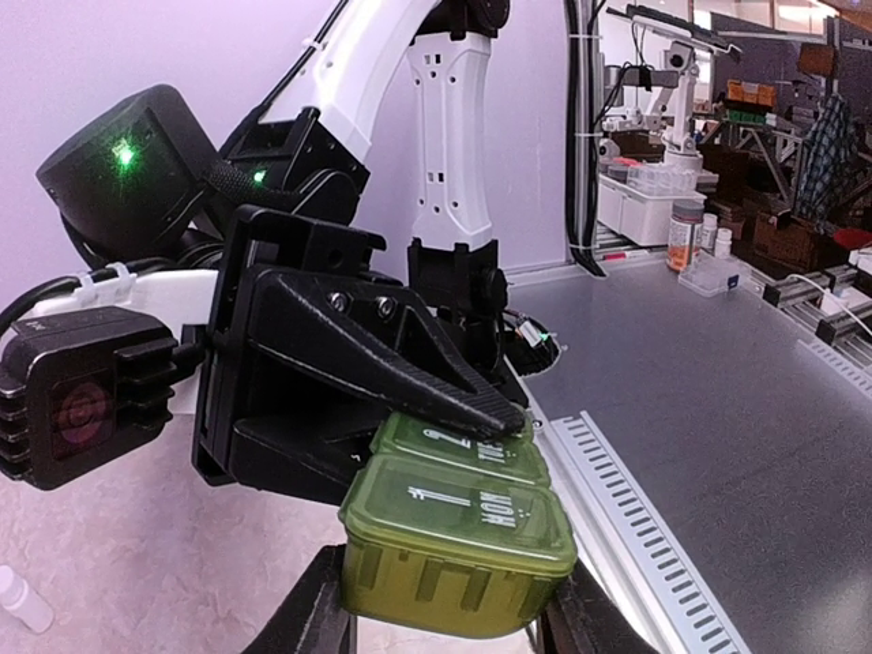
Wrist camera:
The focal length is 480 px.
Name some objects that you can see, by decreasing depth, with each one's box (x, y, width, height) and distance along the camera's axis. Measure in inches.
- brown cardboard box: [699, 143, 50, 59], 128.5 in
- brown cardboard box: [753, 211, 96, 61], 96.6 in
- plaid shirt: [793, 94, 64, 139], 79.4 in
- white storage bin: [598, 176, 108, 71], 29.5 in
- white plastic bottle: [700, 213, 18, 39], 28.9 in
- white plastic bottle: [714, 228, 18, 31], 28.8 in
- clear plastic container: [627, 164, 71, 34], 28.7 in
- clear plastic container: [679, 252, 70, 45], 26.0 in

